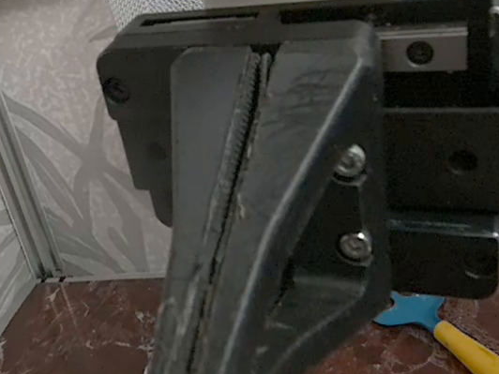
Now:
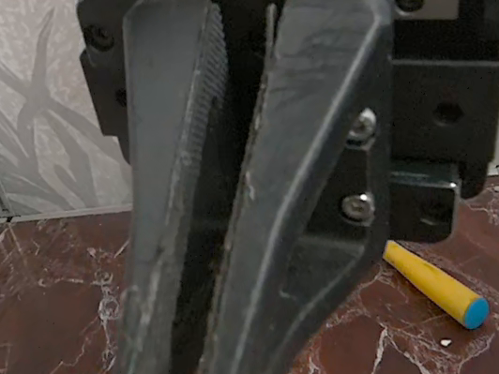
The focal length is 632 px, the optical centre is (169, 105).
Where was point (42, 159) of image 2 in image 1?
[96, 221]
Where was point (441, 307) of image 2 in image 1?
out of view
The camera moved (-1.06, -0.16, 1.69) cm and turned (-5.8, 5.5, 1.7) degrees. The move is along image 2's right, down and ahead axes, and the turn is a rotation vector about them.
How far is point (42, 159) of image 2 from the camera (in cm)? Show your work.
In image 1: (96, 221)
Lens distortion: small, but non-square pixels can throw off triangulation
Estimated depth: about 85.1 cm
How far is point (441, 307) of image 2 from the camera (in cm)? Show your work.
In image 1: out of view, so can't triangulate
Estimated depth: about 51.2 cm
